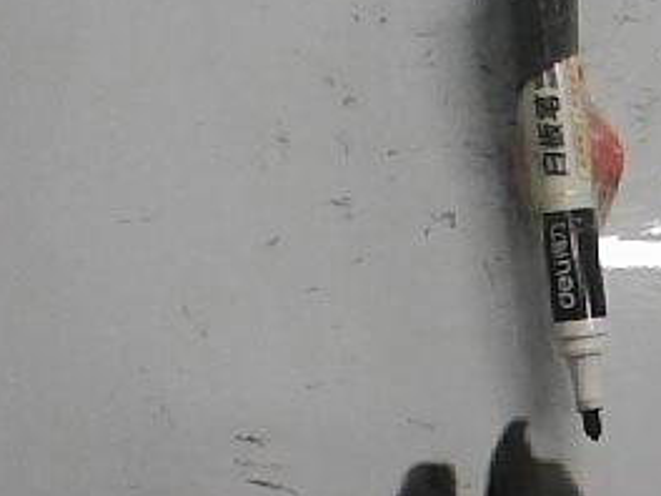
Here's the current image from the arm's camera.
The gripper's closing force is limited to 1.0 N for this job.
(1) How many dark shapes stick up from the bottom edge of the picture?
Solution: There are two.
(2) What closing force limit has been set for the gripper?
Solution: 1.0 N
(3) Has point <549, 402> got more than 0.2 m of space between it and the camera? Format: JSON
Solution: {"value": true}
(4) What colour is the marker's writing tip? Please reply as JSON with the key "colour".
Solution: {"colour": "black"}
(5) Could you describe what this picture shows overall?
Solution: An uncapped whiteboard marker with its tip pointing down is on the right, in front of a pale, smudged surface. Something reddish shows behind the marker's body. Dark shapes, probably the gripper's fingers, poke in at the bottom edge.
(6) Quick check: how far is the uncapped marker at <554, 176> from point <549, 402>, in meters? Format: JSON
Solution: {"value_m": 0.07}
